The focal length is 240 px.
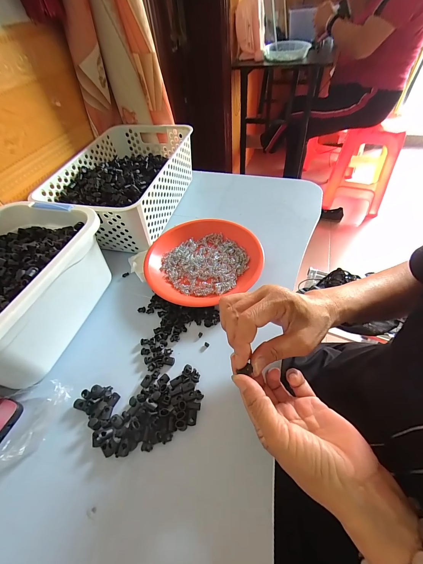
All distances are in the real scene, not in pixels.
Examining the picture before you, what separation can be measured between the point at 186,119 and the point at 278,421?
6.180 ft

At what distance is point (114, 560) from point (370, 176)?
6.351ft

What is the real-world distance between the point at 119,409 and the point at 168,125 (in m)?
0.549

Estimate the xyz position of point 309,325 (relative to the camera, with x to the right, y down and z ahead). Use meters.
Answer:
(0.098, 0.043, 0.244)

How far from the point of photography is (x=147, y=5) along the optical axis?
0.873 m

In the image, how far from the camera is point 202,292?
1.279 ft

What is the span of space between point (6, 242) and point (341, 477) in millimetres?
486

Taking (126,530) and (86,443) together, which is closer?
(126,530)

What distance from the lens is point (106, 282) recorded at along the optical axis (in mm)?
407

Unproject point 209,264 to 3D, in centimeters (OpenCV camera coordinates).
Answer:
(-0.3, -3.0, 42.0)

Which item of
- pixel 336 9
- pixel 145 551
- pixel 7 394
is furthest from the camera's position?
pixel 336 9

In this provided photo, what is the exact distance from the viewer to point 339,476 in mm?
176

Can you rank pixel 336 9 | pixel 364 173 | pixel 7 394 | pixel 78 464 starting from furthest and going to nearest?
pixel 364 173, pixel 336 9, pixel 7 394, pixel 78 464

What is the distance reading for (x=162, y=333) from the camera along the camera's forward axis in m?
0.348

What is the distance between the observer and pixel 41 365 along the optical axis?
30.2 cm

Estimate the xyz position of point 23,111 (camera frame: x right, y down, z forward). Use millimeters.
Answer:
(-307, -277, 397)

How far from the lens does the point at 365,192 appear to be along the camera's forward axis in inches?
53.77

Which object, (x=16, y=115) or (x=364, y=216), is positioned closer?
(x=16, y=115)

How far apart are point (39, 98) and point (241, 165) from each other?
1721 millimetres

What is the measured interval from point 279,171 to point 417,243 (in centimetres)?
105.2

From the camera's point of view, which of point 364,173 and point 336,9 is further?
point 364,173

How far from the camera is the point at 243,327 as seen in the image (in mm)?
226

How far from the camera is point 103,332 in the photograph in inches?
14.07
